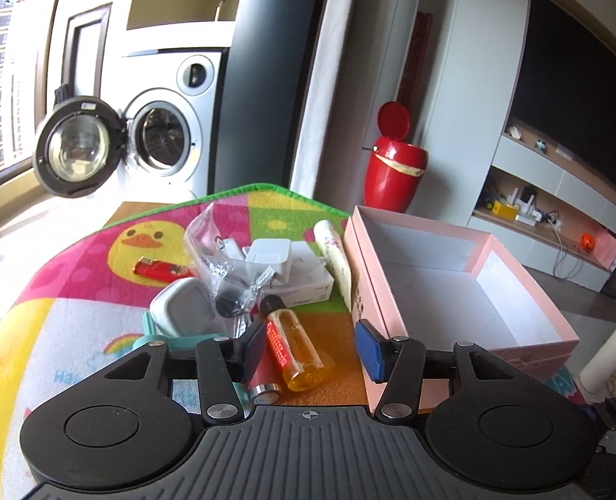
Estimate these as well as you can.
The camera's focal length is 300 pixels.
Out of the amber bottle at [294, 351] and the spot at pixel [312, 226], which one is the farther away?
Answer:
the spot at pixel [312, 226]
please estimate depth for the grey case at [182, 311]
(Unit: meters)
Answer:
around 0.189 metres
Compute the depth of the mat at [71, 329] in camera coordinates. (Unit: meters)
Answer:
around 0.173 metres
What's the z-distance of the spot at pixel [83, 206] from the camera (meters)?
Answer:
around 1.339 metres
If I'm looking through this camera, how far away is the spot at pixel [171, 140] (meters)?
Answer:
around 1.274 metres
